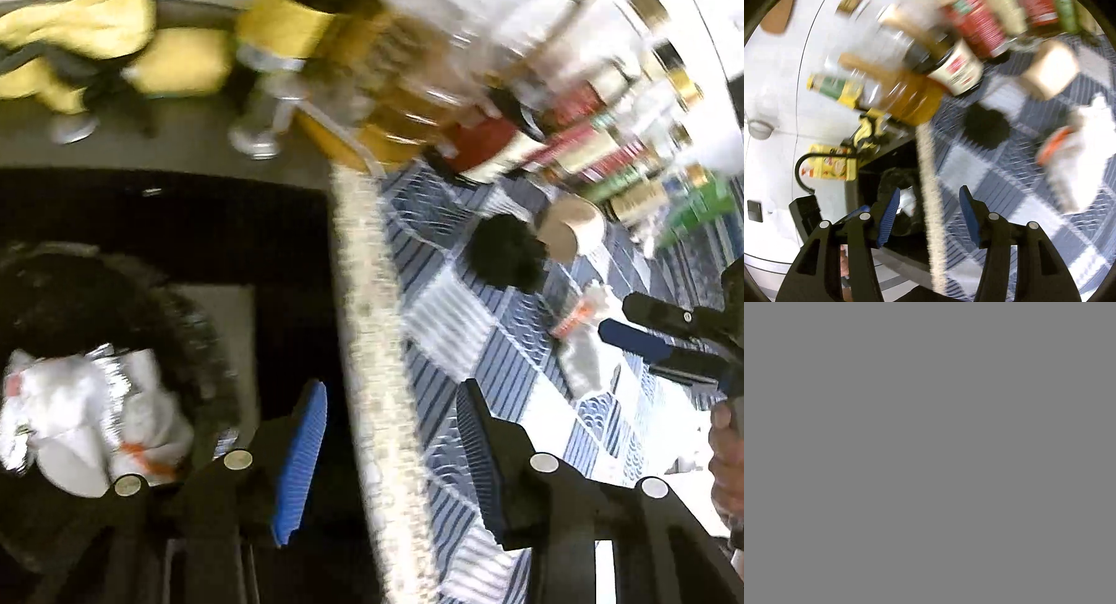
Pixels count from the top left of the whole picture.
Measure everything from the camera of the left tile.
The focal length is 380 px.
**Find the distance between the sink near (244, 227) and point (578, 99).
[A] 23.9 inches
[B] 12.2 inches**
[B]

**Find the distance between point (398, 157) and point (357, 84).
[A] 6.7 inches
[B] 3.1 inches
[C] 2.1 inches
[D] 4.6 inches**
[B]

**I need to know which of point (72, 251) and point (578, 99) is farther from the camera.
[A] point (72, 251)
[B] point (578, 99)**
[B]

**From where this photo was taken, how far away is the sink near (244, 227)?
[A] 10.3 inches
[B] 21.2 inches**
[A]

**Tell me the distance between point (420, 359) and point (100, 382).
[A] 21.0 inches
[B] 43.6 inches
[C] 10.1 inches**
[C]

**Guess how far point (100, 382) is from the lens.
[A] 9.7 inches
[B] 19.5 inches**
[A]

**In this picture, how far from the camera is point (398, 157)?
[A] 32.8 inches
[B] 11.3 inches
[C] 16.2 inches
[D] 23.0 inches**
[B]

